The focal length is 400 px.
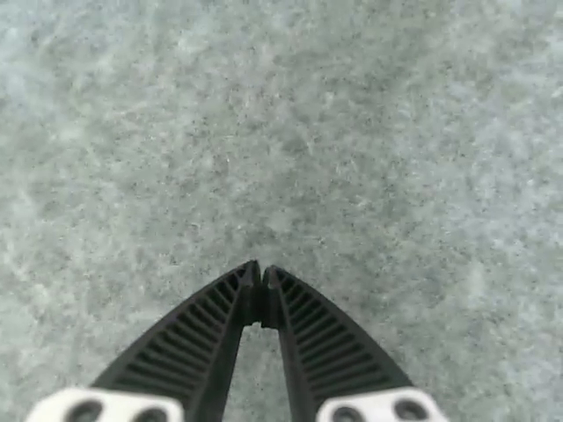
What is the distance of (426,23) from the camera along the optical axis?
0.455 feet

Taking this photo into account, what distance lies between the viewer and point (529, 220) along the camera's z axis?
128mm

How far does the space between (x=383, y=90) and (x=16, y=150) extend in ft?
0.464

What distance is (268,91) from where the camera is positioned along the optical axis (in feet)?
0.473

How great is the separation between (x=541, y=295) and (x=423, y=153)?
57mm

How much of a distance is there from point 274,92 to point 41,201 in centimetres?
9.7

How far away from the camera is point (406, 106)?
0.137 meters

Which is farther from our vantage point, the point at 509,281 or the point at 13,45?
the point at 13,45

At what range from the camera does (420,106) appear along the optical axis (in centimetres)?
13.6

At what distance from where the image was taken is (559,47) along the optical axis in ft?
0.433

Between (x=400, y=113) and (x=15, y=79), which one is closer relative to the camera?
(x=400, y=113)

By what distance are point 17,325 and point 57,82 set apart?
94 mm

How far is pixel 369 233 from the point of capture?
0.134 meters

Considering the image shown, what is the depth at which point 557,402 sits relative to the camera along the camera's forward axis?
0.399 ft

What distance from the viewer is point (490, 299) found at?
0.417 ft

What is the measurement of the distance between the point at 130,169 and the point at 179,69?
0.136 ft

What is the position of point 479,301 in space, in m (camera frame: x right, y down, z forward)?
(0.064, 0.030, 0.127)

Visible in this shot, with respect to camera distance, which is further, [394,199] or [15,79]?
[15,79]

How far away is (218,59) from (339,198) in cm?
6.8

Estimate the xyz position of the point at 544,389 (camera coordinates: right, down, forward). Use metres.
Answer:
(0.082, 0.057, 0.122)

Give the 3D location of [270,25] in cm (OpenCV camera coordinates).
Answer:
(-0.3, -6.6, 14.7)
